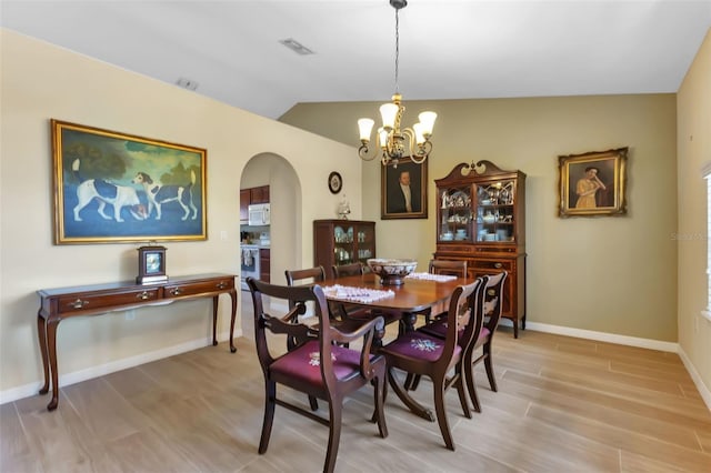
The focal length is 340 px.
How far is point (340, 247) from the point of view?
4719 mm

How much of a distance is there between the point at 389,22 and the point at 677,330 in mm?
3916

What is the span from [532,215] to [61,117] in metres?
4.60

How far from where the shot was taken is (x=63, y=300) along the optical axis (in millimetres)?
2330

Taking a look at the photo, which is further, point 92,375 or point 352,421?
point 92,375

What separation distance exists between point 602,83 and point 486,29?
5.11 ft

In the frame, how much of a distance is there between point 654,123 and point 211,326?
4901 millimetres

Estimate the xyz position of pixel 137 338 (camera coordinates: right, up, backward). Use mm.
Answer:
(-1922, -895, -3031)

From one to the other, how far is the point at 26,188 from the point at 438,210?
3.89m

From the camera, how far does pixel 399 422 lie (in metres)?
2.13

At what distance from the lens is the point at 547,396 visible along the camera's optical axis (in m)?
2.46

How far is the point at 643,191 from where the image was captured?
3443mm

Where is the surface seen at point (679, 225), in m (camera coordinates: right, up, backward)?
(3.02, 0.10, -3.21)

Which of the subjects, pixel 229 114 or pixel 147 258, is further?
pixel 229 114

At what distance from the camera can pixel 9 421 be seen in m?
2.13

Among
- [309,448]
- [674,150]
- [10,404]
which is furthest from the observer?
[674,150]

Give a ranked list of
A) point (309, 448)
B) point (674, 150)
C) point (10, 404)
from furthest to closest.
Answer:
point (674, 150) → point (10, 404) → point (309, 448)

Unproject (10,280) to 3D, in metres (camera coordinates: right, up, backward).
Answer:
(-2.38, -0.30, -2.38)

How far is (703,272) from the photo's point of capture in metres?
2.48

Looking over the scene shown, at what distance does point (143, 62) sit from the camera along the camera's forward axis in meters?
3.98

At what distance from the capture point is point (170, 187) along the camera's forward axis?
10.5 feet

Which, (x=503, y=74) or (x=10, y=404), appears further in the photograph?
(x=503, y=74)

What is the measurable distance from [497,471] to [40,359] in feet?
10.2
